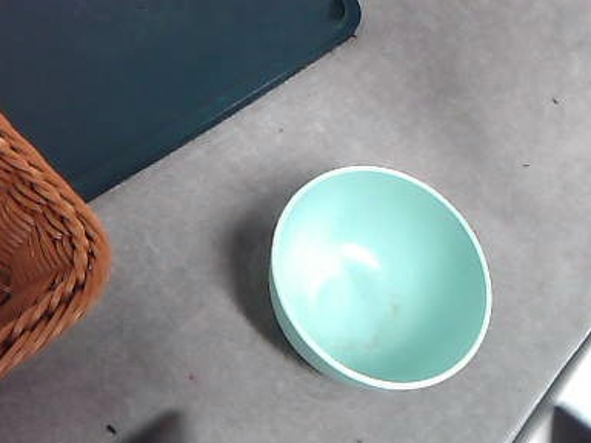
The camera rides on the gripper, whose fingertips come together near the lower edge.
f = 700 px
Along the tool axis, the bowl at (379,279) sits beyond the tool tip by 27.3 cm.
Relative to the jaws, the side-to-side position of the bowl is 0.5 cm to the right.
